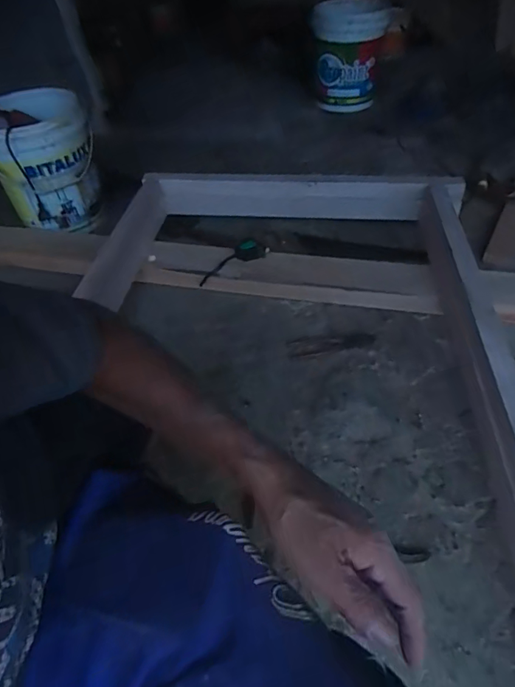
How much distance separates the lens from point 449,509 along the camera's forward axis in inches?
32.51

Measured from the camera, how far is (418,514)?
82.3 centimetres

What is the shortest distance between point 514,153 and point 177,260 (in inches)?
48.63

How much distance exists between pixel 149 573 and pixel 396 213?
1165 millimetres

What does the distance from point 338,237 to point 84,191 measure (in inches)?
30.84

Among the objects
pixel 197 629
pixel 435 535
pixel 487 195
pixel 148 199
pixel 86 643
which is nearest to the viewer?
pixel 197 629

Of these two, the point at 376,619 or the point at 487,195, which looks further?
the point at 487,195

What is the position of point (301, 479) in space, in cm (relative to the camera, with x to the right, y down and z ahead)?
(3.2, 9.8, 35.0)

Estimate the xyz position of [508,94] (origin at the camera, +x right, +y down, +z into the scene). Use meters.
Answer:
(1.133, -1.132, 2.017)

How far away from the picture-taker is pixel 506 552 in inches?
30.46

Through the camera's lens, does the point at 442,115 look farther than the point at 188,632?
Yes

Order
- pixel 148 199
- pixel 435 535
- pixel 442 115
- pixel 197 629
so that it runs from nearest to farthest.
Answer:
1. pixel 197 629
2. pixel 435 535
3. pixel 148 199
4. pixel 442 115

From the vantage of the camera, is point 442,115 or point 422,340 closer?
point 422,340

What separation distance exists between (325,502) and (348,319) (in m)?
0.808

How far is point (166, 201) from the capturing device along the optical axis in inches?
49.78

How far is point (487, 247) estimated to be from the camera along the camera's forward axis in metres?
1.255

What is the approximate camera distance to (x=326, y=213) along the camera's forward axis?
1310 millimetres

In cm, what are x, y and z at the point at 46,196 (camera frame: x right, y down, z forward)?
(-59.4, -41.7, 124.0)

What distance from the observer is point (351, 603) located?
319mm

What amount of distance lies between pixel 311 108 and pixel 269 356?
55.58 inches

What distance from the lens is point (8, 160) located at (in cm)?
115.3

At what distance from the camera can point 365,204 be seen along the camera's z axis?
1.274m

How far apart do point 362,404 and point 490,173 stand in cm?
102.7
